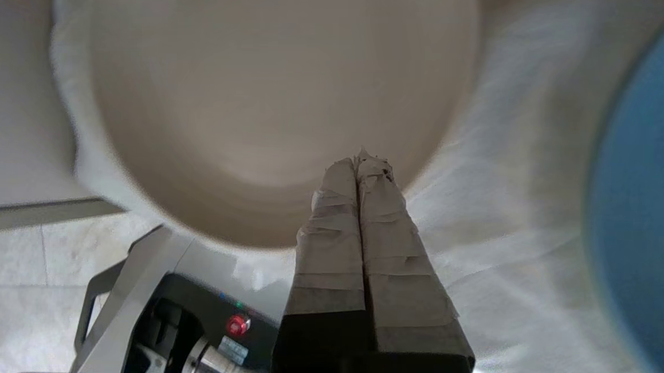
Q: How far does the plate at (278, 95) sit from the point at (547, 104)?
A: 119 millimetres.
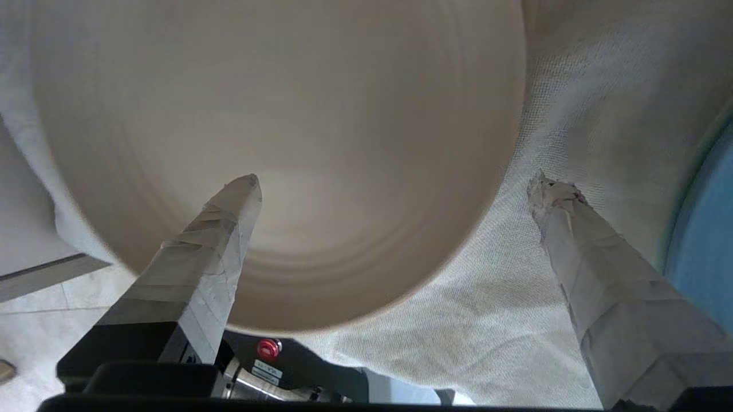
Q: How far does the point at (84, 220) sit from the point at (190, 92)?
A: 81 millimetres.
